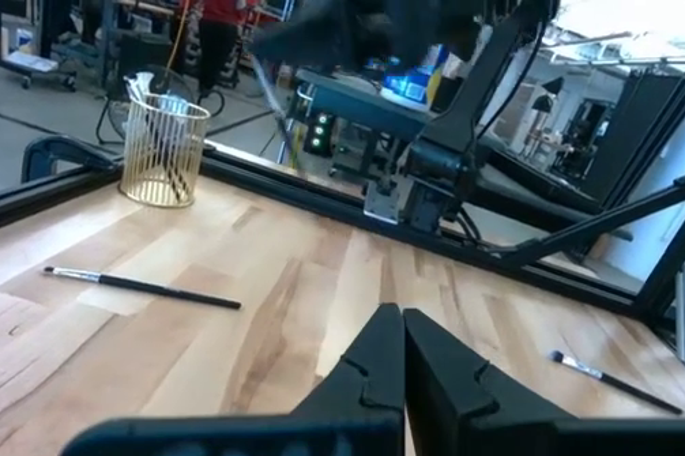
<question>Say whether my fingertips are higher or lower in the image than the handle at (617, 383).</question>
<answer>The fingertips are higher in the image.</answer>
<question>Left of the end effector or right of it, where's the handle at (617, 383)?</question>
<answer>Right.</answer>
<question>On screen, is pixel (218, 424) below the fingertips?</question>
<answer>Yes.</answer>
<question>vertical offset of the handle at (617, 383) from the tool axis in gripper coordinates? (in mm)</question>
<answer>It's 224 mm down in the gripper's frame.</answer>
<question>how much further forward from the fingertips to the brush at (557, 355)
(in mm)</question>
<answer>296 mm in the pointing direction.</answer>
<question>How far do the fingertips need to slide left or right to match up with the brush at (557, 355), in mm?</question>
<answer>About 188 mm right.</answer>
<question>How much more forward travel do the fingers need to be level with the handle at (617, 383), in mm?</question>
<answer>Approximately 276 mm.</answer>
